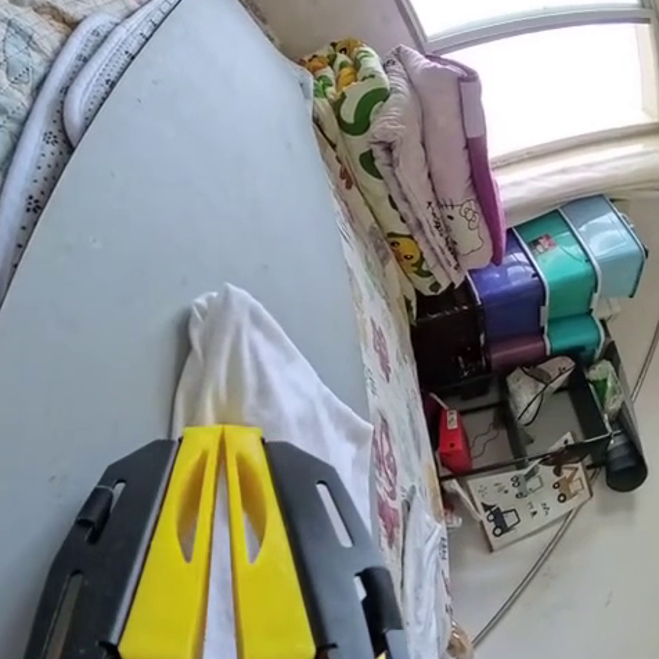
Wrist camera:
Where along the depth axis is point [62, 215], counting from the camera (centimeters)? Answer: 14.4 centimeters
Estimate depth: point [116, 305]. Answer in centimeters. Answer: 16.0 centimeters
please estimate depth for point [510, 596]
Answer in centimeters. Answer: 180.5 centimeters
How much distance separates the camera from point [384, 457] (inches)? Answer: 25.3 inches
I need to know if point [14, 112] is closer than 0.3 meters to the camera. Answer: yes
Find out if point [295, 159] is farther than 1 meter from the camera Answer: no
